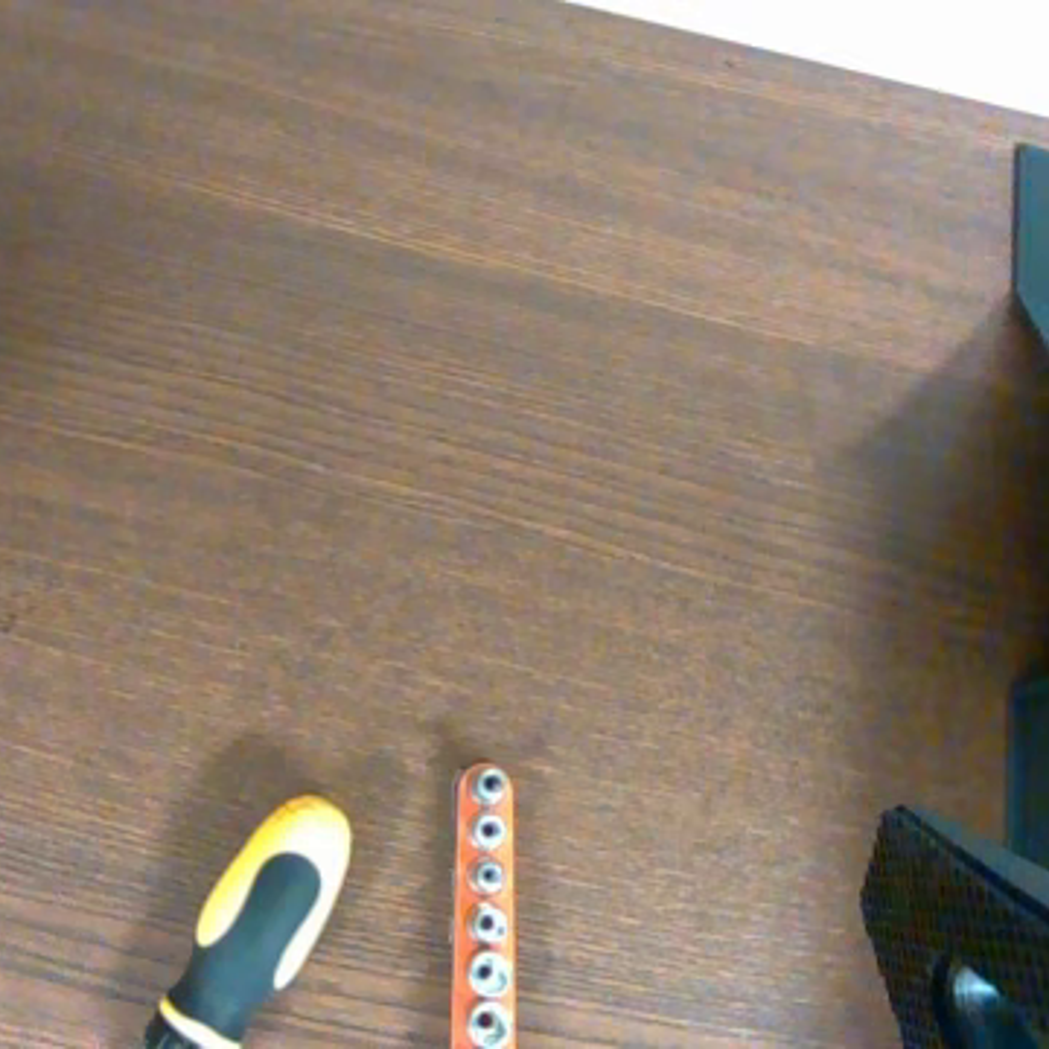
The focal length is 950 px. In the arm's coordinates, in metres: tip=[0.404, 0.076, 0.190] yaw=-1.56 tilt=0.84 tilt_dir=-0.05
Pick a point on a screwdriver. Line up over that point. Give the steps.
Screwdriver: pixel (266, 907)
Spot straight below the gripper: (374, 888)
Gap right in the picture ≈ -0.028 m
Gap up in the picture ≈ -0.006 m
Picture right, in the arm's axes = (cos(yaw), sin(yaw)) = (cos(-1.56), sin(-1.56)) = (0.011, -1.000)
Picture up, in the arm's axes = (-sin(yaw), cos(yaw)) = (1.000, 0.011)
Move = gap right * picture right + gap up * picture up = -0.028 * (0.011, -1.000) + (-0.006) * (1.000, 0.011) = (-0.006, 0.028) m
New position = tip + move = (0.404, 0.076) + (-0.006, 0.028) = (0.398, 0.104) m
Distance to move = sqrt((-0.006)^2 + 0.028^2) = 0.029 m
Lined up before moving (within 0.02 m)? 0.029 >= 0.02, so no
